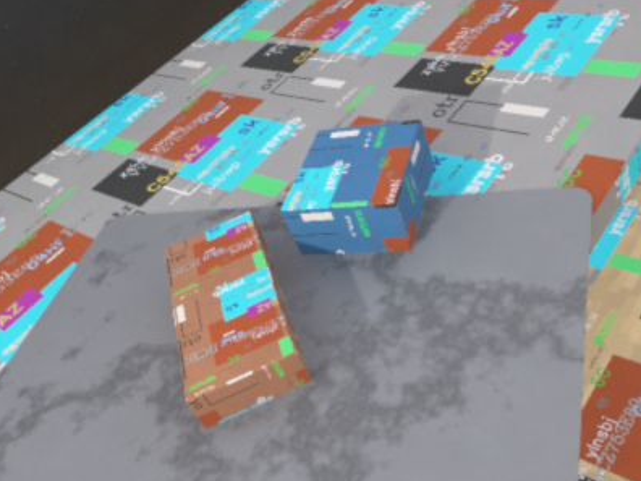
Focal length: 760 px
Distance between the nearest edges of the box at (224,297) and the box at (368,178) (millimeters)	22
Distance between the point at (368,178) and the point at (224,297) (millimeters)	122
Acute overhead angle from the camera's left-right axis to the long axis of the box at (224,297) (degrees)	75
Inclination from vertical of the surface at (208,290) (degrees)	90
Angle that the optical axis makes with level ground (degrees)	38
